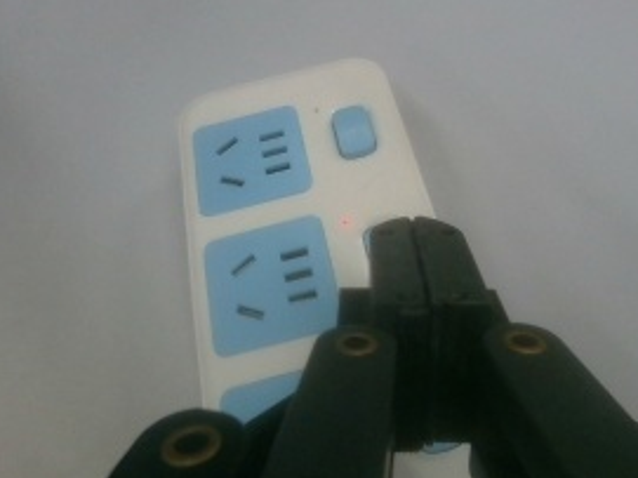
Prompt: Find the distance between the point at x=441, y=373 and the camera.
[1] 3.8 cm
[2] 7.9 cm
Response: 2

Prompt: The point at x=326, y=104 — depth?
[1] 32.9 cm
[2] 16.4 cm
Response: 2

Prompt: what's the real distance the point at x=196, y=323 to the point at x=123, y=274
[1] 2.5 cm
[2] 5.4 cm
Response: 2

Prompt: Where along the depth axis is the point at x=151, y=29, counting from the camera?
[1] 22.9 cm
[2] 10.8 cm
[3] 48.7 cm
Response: 1

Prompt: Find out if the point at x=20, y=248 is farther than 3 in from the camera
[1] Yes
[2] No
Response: 1

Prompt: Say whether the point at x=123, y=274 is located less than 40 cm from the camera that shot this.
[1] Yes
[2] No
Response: 1

